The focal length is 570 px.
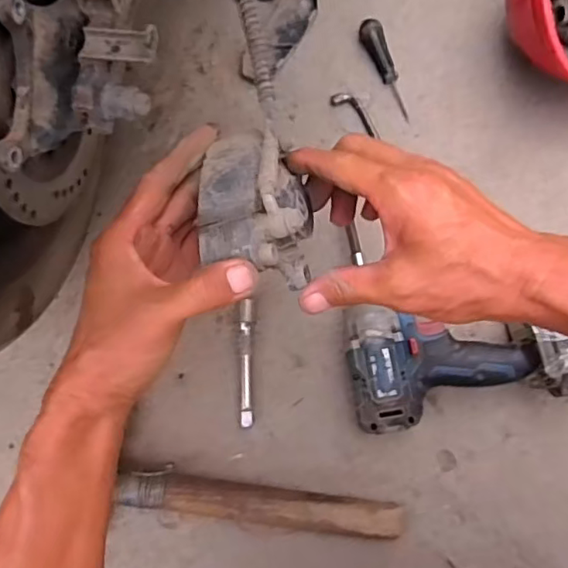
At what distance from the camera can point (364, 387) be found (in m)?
0.528

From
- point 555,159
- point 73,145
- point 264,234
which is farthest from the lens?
point 555,159

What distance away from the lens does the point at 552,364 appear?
507 mm

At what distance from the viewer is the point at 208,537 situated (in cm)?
56.4

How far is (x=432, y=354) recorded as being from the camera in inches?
21.22

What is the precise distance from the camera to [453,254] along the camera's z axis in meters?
0.296

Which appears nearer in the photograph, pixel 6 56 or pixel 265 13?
pixel 6 56

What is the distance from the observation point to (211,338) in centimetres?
60.0

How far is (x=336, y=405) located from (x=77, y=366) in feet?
1.026

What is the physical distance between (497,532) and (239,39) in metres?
0.588

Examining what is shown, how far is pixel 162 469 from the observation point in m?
0.554

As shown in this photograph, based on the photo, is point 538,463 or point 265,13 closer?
point 538,463

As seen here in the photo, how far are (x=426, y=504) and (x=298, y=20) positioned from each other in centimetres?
53.7

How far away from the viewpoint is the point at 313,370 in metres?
0.592

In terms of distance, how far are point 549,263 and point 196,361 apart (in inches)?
15.40

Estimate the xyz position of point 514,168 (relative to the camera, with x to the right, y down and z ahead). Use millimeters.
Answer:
(255, -128, 614)

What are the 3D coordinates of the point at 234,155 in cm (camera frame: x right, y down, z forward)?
(-3.0, -7.9, 34.5)

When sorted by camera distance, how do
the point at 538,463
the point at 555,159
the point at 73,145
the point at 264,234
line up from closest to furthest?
the point at 264,234 < the point at 73,145 < the point at 538,463 < the point at 555,159

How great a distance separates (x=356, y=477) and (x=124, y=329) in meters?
0.336

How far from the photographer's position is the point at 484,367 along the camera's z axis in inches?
20.84

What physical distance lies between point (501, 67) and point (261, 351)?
1.375ft

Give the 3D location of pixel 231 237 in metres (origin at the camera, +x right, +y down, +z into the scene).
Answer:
(-0.029, -0.027, 0.323)
